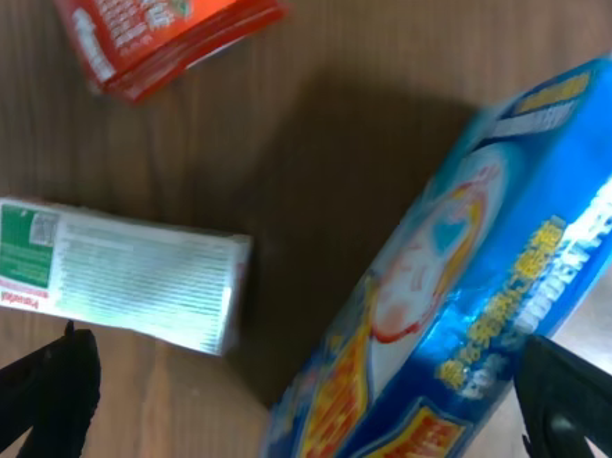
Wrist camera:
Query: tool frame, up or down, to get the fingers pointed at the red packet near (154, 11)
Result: up
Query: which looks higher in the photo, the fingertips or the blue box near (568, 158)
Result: the blue box near (568, 158)
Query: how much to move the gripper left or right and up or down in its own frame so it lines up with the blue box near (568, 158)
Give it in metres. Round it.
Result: 0.05 metres to the right / 0.04 metres up
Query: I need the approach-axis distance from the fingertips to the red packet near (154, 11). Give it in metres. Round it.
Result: 0.12 metres
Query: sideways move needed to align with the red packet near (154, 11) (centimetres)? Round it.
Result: 6 centimetres to the left
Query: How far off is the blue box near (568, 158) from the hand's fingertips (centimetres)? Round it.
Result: 7 centimetres
